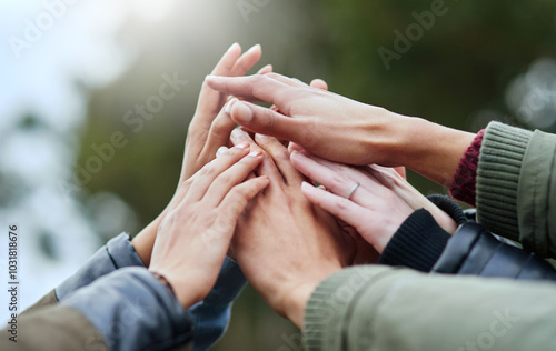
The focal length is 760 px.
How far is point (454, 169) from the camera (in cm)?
67.3
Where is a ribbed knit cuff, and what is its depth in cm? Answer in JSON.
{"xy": [500, 178], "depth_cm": 62.4}
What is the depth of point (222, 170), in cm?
73.6
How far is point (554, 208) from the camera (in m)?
0.591
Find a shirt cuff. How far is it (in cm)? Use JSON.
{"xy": [101, 264], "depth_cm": 73.1}
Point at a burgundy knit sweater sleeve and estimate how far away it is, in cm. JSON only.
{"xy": [467, 172], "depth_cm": 65.8}
